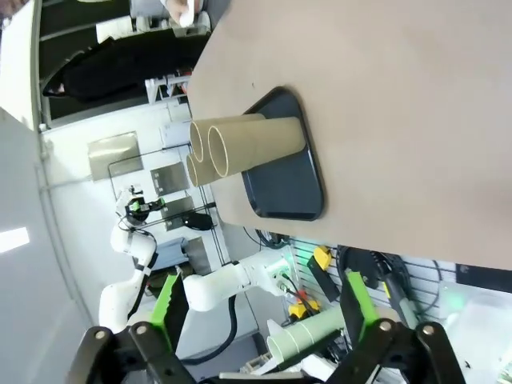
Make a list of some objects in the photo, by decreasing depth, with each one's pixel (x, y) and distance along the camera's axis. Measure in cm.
yellow plastic part: [298, 310]; 92.8 cm
yellow plastic part: [322, 254]; 80.4 cm
light green cylinder: [294, 339]; 68.1 cm
beige cardboard tube: [204, 173]; 67.2 cm
black plastic tray: [288, 187]; 61.2 cm
beige cardboard tube: [198, 129]; 53.9 cm
beige cardboard tube: [236, 147]; 43.7 cm

